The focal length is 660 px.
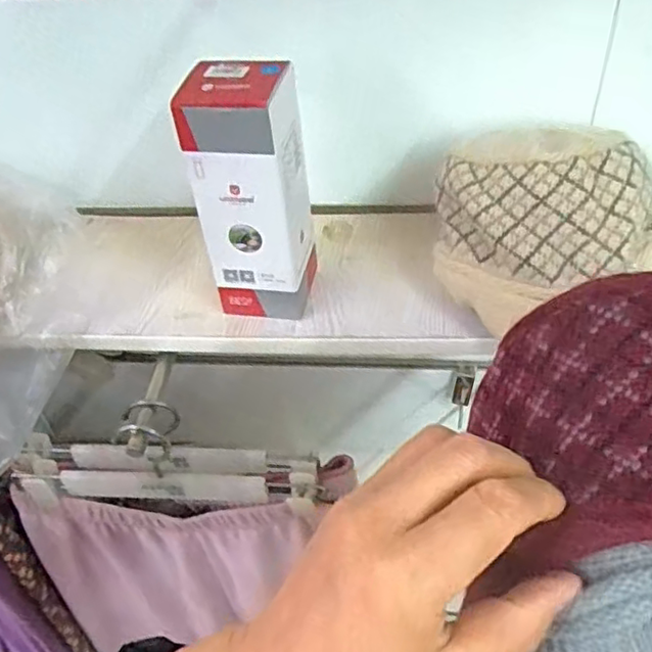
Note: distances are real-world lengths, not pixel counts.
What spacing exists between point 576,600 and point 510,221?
1.067ft

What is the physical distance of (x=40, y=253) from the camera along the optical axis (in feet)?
1.931

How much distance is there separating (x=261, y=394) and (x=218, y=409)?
7.2cm

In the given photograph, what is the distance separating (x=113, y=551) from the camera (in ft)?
2.336

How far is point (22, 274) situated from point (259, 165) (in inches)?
9.51

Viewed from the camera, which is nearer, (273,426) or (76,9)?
(76,9)

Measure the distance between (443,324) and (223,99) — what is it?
268 mm

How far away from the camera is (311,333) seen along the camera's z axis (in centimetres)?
59.8

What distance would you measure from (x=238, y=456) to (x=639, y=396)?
0.450 metres

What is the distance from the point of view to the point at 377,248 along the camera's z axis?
2.212ft

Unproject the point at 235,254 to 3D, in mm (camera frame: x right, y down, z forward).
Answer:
(-78, -61, 566)

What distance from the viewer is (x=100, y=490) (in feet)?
2.095

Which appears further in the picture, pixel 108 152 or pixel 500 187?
pixel 108 152

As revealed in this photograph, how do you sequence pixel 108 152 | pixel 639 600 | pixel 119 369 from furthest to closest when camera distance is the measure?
pixel 119 369
pixel 108 152
pixel 639 600

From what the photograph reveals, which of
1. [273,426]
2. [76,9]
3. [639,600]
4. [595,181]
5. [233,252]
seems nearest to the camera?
[639,600]

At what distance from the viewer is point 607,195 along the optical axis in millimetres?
513

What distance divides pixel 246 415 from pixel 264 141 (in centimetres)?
65.7

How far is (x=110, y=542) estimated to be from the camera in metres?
0.701

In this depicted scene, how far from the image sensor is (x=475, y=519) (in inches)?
9.58

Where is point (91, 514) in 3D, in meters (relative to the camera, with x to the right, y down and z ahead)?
(-0.236, 0.190, 0.664)

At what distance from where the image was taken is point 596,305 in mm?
291

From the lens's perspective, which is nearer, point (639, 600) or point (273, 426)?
point (639, 600)

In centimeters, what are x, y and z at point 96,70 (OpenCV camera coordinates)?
(-23.0, -25.6, 66.1)
